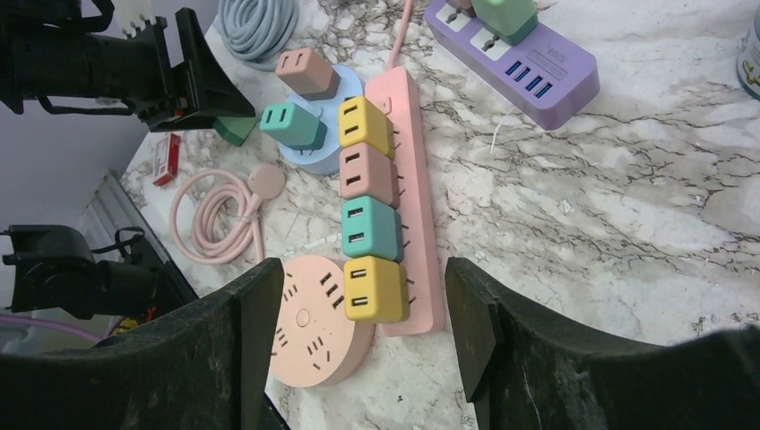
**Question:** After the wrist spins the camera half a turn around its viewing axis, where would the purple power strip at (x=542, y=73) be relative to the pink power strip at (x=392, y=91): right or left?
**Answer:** left

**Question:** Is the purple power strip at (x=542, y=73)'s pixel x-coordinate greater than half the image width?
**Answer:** yes

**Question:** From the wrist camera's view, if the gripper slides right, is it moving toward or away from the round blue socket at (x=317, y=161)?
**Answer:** away from

